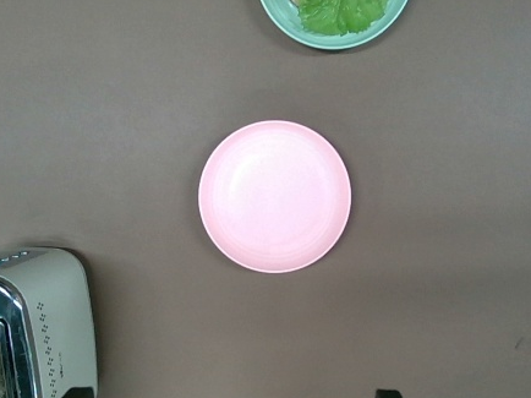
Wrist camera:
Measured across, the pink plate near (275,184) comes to 20 cm.
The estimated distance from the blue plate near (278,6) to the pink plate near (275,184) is 22 cm.
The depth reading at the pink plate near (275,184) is 64 cm.
